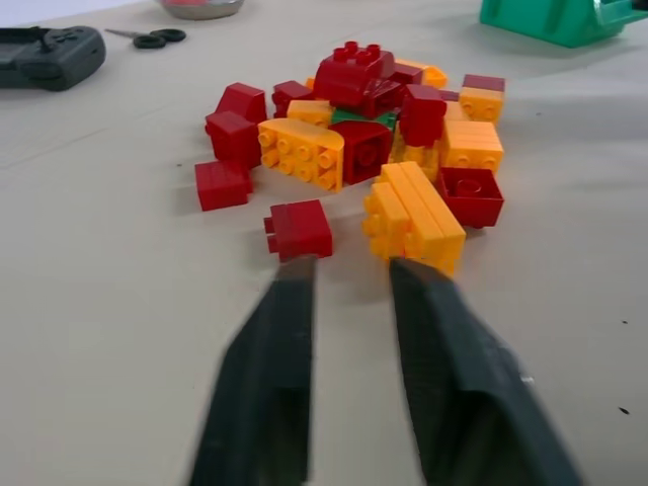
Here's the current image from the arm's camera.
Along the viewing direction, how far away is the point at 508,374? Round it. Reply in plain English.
Seen from the camera, the point at 508,374 lies at a depth of 6 centimetres.
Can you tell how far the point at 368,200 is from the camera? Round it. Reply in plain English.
The image puts the point at 368,200 at a depth of 21 centimetres.
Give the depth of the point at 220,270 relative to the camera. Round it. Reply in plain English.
The distance between the lens and the point at 220,270 is 21 centimetres.
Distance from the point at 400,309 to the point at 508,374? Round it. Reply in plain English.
The point at 508,374 and the point at 400,309 are 3 centimetres apart.
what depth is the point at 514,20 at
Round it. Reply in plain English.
The camera is separated from the point at 514,20 by 50 centimetres.
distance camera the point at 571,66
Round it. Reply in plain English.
The distance from the camera to the point at 571,66 is 42 centimetres.
